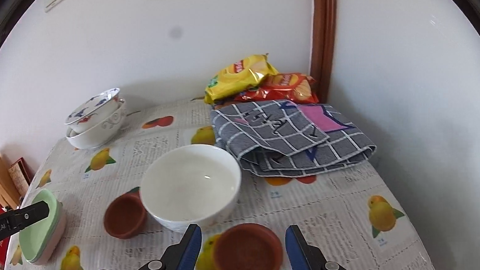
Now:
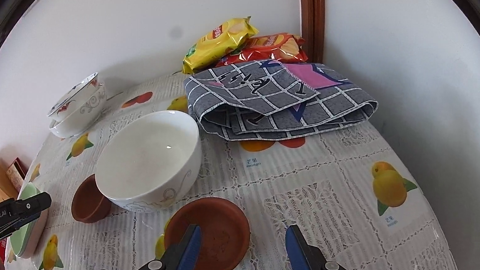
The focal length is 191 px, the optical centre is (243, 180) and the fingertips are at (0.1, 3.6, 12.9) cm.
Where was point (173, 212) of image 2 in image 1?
[215, 234]
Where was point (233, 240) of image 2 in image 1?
[266, 257]
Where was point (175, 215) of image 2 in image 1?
[220, 237]
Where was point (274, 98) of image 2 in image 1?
[292, 139]
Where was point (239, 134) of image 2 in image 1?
[266, 171]
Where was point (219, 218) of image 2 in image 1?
[253, 239]
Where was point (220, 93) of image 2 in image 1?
[249, 133]
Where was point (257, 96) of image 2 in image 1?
[277, 137]
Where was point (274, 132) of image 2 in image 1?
[293, 171]
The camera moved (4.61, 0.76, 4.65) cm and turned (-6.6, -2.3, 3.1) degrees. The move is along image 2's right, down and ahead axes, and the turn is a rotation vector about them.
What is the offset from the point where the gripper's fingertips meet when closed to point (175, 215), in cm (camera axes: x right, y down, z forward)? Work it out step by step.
Same point in image 1: (220, 237)
Lens distortion: small
Corrected for the turn = (220, 237) rotated by (6.6, 2.3, -3.1) degrees = (231, 214)
Parallax in x = 231 - 175 = 56 px
Pixels from centre = 231 - 243 = -12 px
Depth = (focal length × move right - pixels from centre × move ahead) / parallax = (191 × 4.61 - (-12) × 4.65) / 56 = (880.51 - (-55.8)) / 56 = 936.31 / 56 = 16.7 cm
Right of the camera ≈ -6.3 cm
Down from the camera ≈ 3.2 cm
From the fingertips = (right, down, depth) - fingertips = (-6.3, 3.2, 16.7) - (0.1, 3.6, 12.9) = (-6.4, -0.4, 3.8) cm
Between the fingers? no
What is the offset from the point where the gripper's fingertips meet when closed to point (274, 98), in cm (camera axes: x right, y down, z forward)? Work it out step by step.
Same point in image 1: (292, 139)
Lens distortion: small
Corrected for the turn = (292, 139) rotated by (6.6, 2.3, -3.1) degrees = (299, 112)
Parallax in x = 299 - 274 = 25 px
Pixels from centre = 299 - 243 = 56 px
Depth = (focal length × move right - pixels from centre × move ahead) / parallax = (191 × 4.61 - 56 × 4.65) / 25 = (880.51 - 260.4) / 25 = 620.11 / 25 = 24.8 cm
Right of the camera ≈ 4.3 cm
Down from the camera ≈ -11.5 cm
From the fingertips = (right, down, depth) - fingertips = (4.3, -11.5, 24.8) - (0.1, 3.6, 12.9) = (4.2, -15.1, 11.9) cm
Between the fingers? no
